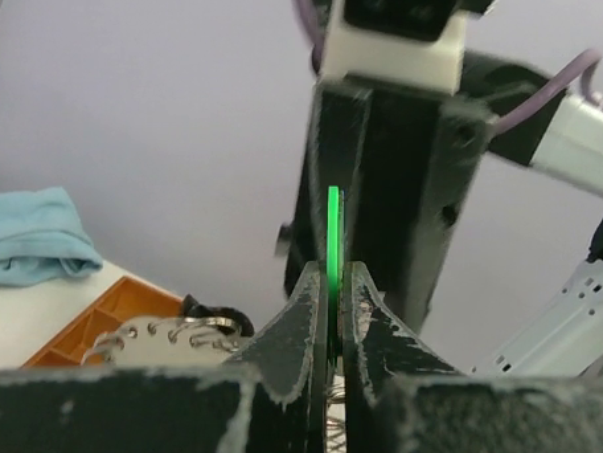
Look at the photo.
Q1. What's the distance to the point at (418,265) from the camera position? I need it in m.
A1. 0.202 meters.

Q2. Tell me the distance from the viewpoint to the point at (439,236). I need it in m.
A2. 0.204 meters.

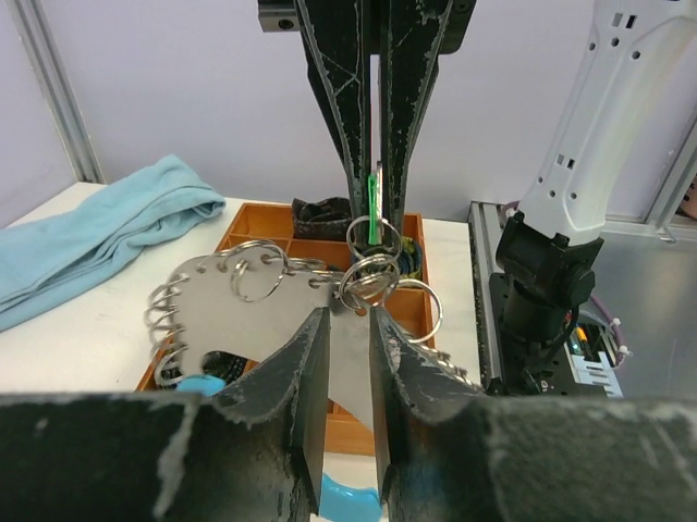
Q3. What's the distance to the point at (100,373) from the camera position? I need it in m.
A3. 0.429 meters.

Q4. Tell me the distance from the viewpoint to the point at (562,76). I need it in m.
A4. 0.607 meters.

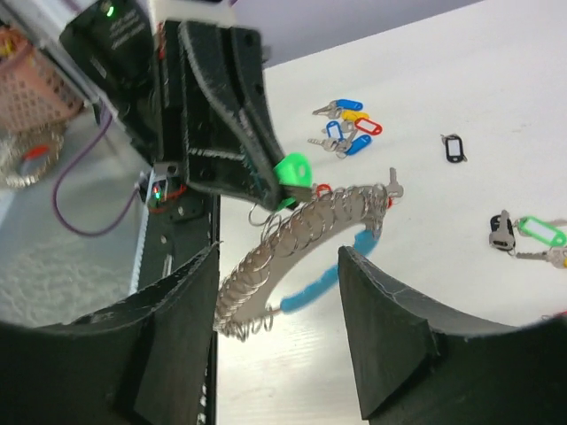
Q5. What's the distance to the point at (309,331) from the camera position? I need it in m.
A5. 0.405 meters.

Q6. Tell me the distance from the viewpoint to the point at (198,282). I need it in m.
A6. 0.109 meters.

